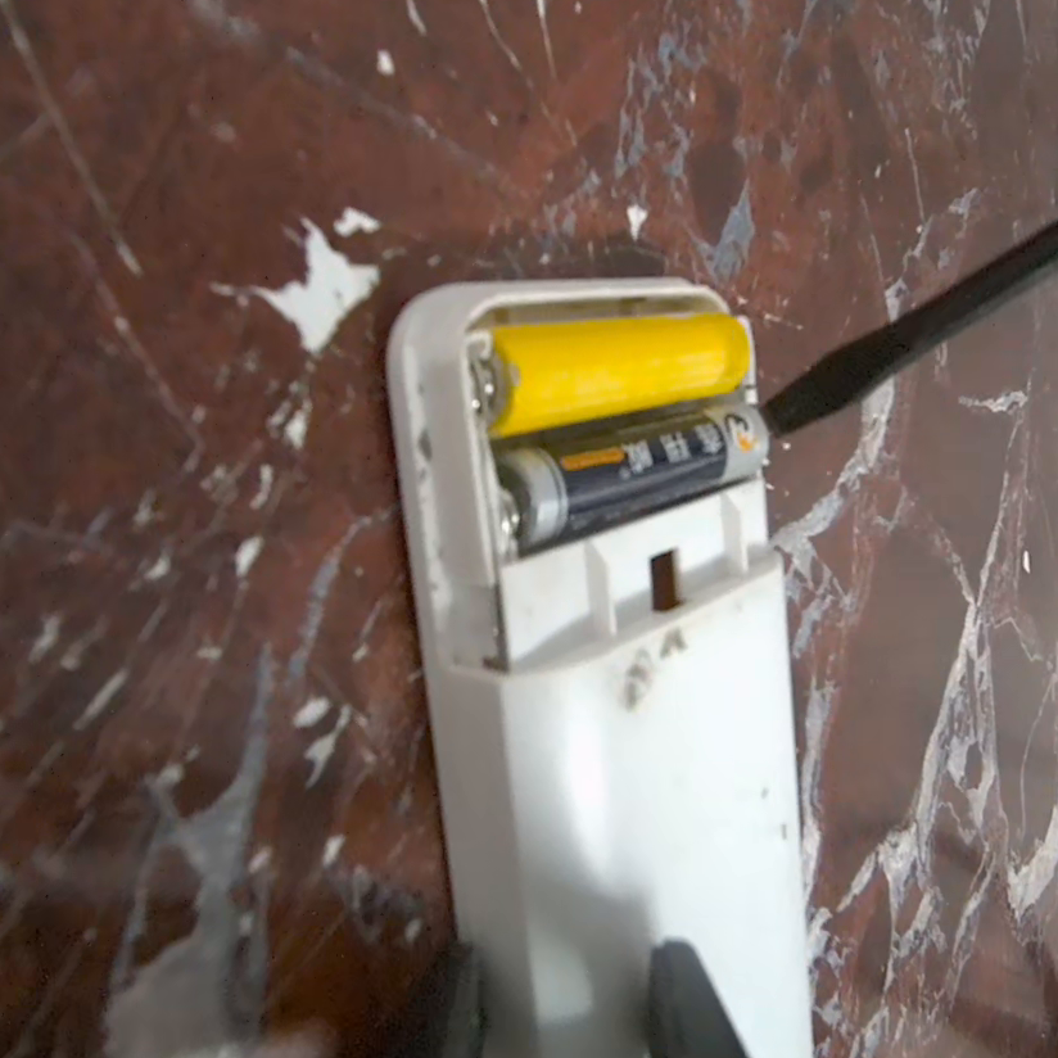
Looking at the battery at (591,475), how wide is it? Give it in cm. 1.0 centimetres wide.
